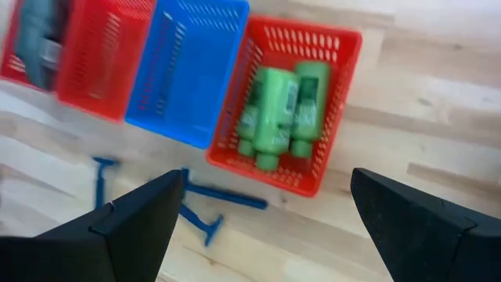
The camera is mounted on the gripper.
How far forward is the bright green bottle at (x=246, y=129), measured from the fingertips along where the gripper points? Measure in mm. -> 167 millimetres
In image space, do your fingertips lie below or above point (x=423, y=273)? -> above
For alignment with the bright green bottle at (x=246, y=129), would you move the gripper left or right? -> left
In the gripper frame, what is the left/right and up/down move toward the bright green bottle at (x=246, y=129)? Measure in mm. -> 15 millimetres left, then 30 millimetres down
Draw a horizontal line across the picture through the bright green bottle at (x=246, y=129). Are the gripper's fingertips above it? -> no
